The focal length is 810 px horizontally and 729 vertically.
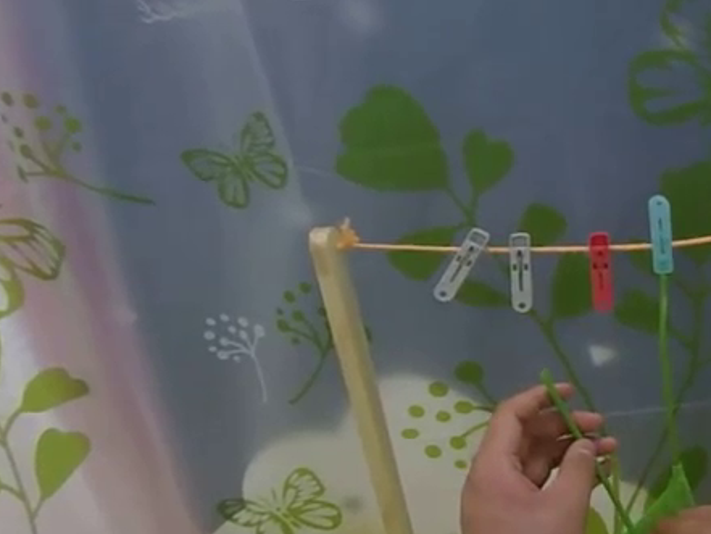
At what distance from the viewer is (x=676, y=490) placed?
21.28 inches

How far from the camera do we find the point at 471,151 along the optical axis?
616 mm

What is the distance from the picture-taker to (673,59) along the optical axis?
1.785ft

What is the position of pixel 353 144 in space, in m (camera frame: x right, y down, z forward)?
(0.001, -0.098, 0.635)

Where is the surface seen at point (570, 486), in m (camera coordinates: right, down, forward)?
(0.115, 0.137, 0.439)

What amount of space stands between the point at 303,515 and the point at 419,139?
0.404 metres

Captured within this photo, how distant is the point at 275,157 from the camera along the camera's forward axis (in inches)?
26.17

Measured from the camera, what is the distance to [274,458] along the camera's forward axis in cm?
77.2

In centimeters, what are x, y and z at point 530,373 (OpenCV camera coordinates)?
(13.7, 9.5, 65.3)

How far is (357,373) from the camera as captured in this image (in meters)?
0.576

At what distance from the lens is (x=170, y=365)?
2.514ft

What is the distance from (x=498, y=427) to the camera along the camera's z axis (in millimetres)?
467

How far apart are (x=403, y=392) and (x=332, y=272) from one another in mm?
190

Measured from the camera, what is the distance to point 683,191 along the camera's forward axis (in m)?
0.574
